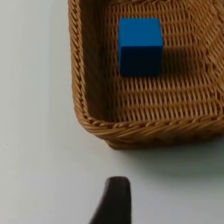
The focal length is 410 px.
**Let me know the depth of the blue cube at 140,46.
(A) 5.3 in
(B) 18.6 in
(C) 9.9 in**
B

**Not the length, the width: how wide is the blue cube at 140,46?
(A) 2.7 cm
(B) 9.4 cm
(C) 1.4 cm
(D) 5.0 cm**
D

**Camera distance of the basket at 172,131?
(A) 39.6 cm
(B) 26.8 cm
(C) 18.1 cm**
A

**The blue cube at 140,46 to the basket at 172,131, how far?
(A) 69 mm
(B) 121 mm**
B

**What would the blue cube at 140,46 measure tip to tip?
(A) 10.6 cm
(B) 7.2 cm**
B

